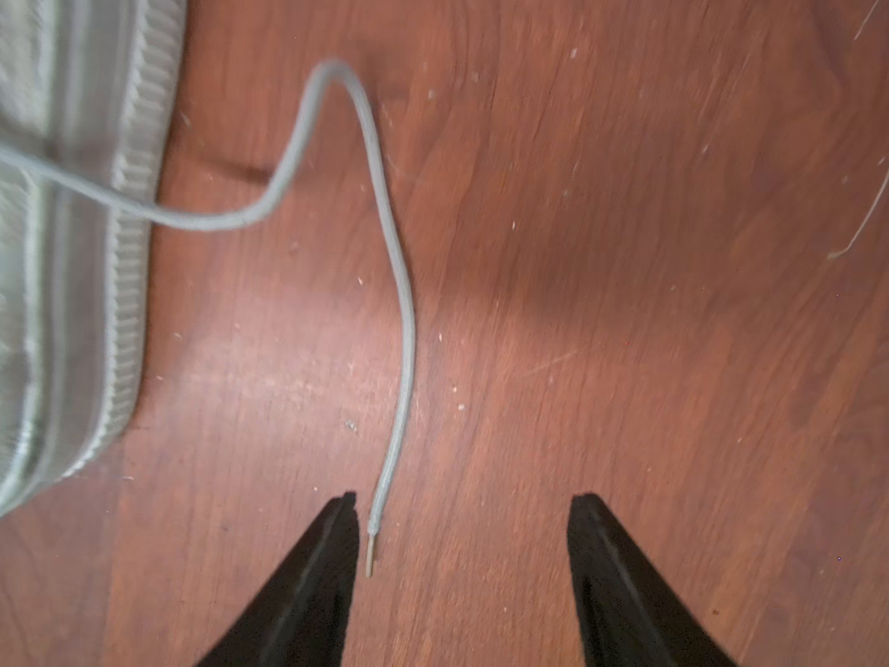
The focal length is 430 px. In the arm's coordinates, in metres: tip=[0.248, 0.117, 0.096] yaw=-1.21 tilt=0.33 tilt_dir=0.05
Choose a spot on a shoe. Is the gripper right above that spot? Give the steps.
Shoe: at (34, 1)
Spot straight below the gripper: (447, 376)
Offset right in the picture ≈ -0.112 m
Offset up in the picture ≈ 0.115 m
Picture right, in the arm's axes = (cos(yaw), sin(yaw)) = (cos(-1.21), sin(-1.21)) = (0.353, -0.936)
Picture up, in the arm's axes = (-sin(yaw), cos(yaw)) = (0.936, 0.353)
Move = offset right * picture right + offset up * picture up = -0.112 * (0.353, -0.936) + 0.115 * (0.936, 0.353) = (0.068, 0.145) m
New position = tip + move = (0.248, 0.117) + (0.068, 0.145) = (0.316, 0.262) m
Distance to move = sqrt(0.068^2 + 0.145^2) = 0.160 m
Lined up (within 0.02 m)? 0.160 >= 0.02, so no
